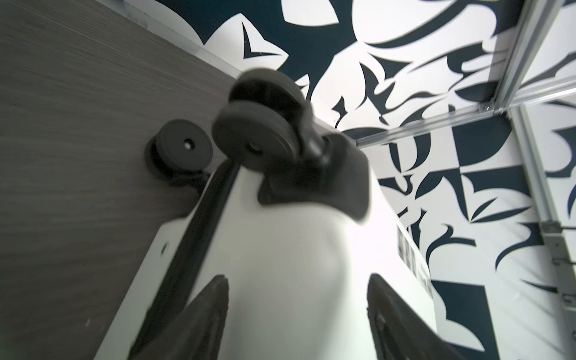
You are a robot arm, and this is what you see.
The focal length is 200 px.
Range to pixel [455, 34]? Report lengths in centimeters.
36.1 cm
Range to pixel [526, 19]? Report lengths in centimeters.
31.5 cm
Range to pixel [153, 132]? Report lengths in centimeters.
23.6 cm
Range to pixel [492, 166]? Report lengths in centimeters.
58.9 cm
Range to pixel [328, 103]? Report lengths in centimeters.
54.7 cm
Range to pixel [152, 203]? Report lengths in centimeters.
22.3 cm
